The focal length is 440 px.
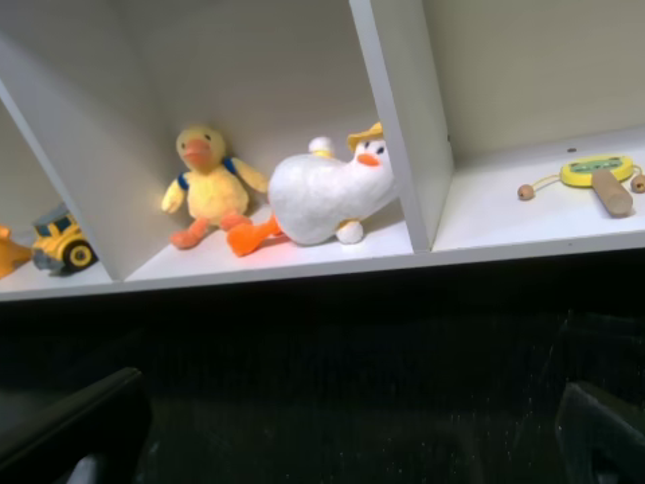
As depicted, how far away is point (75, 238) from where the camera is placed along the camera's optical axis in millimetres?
524

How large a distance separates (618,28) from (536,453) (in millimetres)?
370

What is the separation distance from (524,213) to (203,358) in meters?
0.34

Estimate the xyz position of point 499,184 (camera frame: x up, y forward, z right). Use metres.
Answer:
(0.052, 0.388, 0.161)

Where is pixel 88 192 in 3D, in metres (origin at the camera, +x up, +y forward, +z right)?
(0.047, 0.446, -0.226)

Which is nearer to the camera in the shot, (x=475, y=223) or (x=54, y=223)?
(x=475, y=223)

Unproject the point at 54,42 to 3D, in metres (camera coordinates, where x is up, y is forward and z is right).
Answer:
(0.186, 0.431, -0.249)

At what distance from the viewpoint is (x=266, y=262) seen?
1.294 feet

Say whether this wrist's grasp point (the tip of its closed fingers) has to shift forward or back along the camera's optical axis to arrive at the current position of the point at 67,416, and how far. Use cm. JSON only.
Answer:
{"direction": "back", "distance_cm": 2.1}

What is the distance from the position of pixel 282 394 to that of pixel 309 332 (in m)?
0.08

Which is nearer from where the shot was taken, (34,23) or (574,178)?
(574,178)

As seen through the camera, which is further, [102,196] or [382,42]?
[102,196]

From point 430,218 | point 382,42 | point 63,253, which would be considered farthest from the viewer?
point 63,253

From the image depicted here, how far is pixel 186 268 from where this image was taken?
0.44 metres

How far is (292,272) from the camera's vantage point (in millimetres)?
378

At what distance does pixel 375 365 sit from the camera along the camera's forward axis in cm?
36.6

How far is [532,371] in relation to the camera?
0.30 metres

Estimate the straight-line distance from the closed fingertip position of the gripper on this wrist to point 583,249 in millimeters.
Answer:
244

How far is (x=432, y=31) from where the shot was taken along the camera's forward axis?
43.0cm

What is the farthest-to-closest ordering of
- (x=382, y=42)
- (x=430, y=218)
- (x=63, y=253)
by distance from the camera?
(x=63, y=253)
(x=430, y=218)
(x=382, y=42)

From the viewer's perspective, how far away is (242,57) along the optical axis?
476 mm

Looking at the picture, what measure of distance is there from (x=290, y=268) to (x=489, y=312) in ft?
0.58

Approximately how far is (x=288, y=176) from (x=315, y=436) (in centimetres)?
20.6

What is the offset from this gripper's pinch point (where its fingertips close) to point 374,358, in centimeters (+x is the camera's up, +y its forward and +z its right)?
(-6.8, 27.3, 3.6)

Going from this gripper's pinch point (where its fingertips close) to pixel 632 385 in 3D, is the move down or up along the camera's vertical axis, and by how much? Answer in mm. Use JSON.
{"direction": "down", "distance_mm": 61}

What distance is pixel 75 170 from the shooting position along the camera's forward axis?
1.434 ft

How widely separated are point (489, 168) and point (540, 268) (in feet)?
0.36
